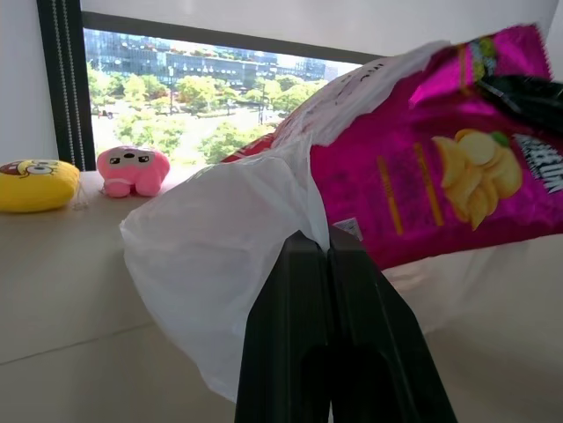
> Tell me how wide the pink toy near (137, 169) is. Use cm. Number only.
9.6
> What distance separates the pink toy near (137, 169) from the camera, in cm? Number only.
50.7
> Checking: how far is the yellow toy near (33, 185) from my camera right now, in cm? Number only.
41.3
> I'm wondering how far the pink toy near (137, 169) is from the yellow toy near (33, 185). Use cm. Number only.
13.2
